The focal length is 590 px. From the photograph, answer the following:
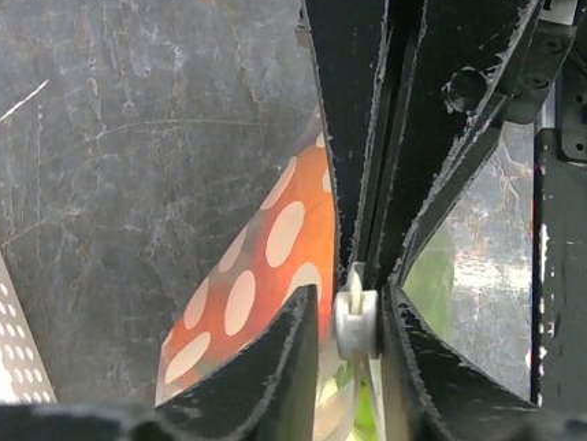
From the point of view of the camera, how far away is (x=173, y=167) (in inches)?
17.18

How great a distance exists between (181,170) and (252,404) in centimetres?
37.0

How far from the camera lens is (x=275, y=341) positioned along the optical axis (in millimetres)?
106

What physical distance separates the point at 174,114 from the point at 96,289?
136 millimetres

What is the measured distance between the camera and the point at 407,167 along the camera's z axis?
5.14 inches

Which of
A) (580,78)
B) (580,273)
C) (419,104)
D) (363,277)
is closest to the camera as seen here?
(419,104)

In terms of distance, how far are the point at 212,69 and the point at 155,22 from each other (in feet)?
0.19

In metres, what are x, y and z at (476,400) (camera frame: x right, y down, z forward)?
(0.025, 0.024, 0.077)

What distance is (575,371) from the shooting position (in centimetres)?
40.3

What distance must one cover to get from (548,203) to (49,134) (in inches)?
14.50

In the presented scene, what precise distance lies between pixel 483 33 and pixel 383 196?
4.4 cm

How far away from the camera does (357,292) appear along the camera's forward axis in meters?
0.15

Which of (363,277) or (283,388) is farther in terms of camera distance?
(363,277)

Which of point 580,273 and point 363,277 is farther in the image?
point 580,273

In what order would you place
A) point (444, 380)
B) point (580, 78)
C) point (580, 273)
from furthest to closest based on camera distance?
point (580, 78)
point (580, 273)
point (444, 380)

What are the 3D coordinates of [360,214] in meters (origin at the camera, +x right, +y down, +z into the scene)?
(0.016, -0.001, 0.140)

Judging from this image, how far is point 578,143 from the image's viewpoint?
43.5cm

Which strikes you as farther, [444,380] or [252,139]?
[252,139]

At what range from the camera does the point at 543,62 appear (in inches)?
5.72

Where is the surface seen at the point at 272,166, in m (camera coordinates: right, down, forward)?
(-0.014, -0.039, 0.438)

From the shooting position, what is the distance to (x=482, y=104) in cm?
12.0

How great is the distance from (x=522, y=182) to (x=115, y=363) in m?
0.32

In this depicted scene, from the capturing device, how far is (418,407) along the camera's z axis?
0.08 m
